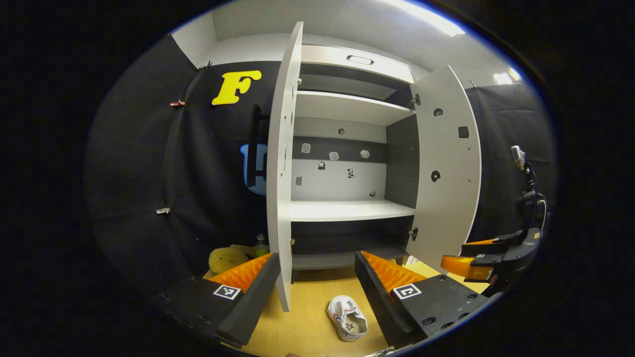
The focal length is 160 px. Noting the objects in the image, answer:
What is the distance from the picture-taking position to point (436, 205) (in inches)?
15.89

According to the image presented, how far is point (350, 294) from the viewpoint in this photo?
1.354ft

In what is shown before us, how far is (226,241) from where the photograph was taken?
76.1 cm

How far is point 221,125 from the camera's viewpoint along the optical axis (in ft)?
2.345

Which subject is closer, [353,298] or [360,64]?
[353,298]

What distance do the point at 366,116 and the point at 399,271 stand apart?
28.13 inches

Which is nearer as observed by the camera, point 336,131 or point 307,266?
point 307,266

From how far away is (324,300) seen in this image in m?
0.383

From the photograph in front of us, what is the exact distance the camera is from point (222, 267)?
407 mm

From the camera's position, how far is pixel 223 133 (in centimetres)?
72.3

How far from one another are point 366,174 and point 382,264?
0.703 meters

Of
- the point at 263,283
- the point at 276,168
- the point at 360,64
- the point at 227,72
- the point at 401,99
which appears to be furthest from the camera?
the point at 227,72

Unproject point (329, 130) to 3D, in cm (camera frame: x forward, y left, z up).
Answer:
(73.7, -5.8, 27.9)

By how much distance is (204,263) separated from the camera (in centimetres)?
70.7

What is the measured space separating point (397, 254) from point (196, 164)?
1.083 meters

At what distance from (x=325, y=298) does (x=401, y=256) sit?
33.7 centimetres

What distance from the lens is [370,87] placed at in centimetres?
60.5

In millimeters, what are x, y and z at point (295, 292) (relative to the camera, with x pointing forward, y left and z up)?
(422, 77, -448)

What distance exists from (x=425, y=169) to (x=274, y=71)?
1040mm

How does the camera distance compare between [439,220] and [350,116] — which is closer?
[439,220]

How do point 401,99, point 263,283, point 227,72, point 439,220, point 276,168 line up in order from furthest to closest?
1. point 227,72
2. point 401,99
3. point 439,220
4. point 276,168
5. point 263,283

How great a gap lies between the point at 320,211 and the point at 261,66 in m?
1.053

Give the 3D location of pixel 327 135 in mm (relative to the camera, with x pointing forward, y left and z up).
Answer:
(738, -48, 247)
